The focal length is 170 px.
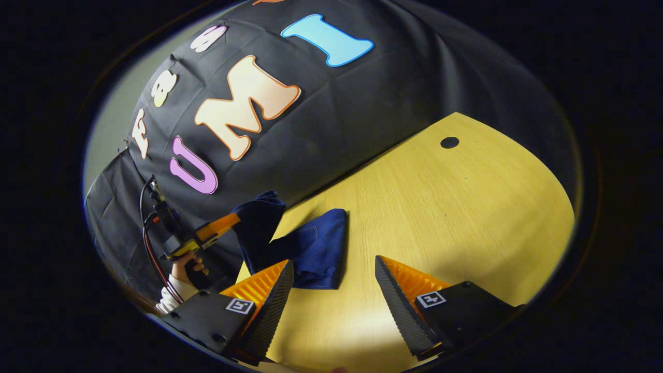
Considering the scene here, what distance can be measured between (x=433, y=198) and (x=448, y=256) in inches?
5.78

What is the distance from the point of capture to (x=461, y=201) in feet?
0.839

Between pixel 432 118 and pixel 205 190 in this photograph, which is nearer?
pixel 432 118

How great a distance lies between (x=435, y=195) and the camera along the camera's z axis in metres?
0.310

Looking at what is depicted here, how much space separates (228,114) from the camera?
0.450m

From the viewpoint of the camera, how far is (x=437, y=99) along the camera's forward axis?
1.324 feet

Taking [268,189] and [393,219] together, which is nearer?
[393,219]

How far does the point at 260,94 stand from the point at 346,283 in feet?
2.131

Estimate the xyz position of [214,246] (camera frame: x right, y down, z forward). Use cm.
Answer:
(-86.1, 46.6, 92.4)

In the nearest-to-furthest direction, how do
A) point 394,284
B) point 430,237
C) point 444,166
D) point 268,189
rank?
point 394,284, point 430,237, point 444,166, point 268,189

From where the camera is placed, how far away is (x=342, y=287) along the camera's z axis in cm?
30.0

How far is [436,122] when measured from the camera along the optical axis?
1.498 ft

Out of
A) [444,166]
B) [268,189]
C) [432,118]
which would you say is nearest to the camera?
[444,166]

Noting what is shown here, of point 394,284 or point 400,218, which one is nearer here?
point 394,284

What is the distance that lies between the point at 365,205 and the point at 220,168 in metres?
0.593

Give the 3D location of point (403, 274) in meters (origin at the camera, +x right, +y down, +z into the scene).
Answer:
(0.054, 0.073, 0.103)

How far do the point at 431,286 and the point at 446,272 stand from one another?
0.592 ft

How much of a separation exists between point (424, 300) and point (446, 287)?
0.092ft

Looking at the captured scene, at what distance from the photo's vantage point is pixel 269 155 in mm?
550

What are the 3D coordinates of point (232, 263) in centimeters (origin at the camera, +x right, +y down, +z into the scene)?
(-74.2, 61.5, 96.3)

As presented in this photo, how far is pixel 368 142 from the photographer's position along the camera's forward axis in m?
0.516

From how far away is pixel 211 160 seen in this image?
55.3cm

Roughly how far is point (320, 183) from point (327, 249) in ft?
1.069
